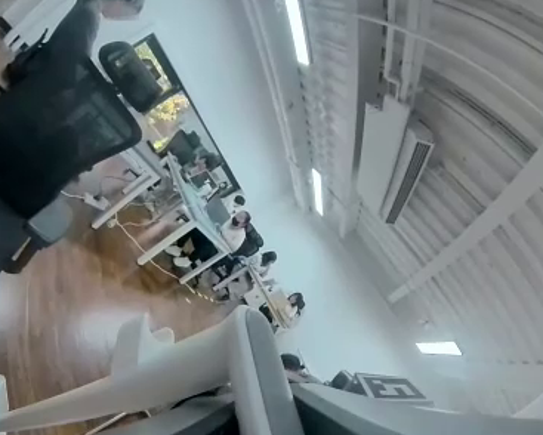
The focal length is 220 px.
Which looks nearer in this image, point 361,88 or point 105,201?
point 105,201

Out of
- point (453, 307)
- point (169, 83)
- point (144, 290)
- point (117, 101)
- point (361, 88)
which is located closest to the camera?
point (117, 101)

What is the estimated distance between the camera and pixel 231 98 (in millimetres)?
3587

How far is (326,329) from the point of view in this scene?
3742 mm

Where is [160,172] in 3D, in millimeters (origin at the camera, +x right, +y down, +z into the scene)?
(-837, -367, 1637)

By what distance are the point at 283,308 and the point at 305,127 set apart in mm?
3209

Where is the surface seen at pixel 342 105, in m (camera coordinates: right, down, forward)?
(0.962, -1.575, 2.989)

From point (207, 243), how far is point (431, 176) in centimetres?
264.8

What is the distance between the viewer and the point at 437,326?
114.52 inches

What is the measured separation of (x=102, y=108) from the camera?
755 mm

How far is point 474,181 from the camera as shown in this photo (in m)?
1.609

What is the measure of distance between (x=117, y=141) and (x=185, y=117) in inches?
120.84

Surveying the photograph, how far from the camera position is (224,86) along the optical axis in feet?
11.096

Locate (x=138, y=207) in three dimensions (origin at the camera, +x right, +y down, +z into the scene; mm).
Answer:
(-1639, -171, 2576)

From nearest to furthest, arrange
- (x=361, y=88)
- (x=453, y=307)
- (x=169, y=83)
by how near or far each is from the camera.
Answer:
(x=361, y=88) < (x=453, y=307) < (x=169, y=83)

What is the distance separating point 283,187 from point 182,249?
11.639ft

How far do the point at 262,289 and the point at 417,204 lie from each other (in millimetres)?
2430

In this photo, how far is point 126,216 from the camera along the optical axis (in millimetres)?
2176

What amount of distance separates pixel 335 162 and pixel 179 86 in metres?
2.816

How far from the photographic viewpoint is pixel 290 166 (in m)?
4.419

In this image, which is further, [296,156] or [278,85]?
[296,156]

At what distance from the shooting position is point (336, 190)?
4.162 metres

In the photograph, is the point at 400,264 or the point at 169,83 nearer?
the point at 169,83
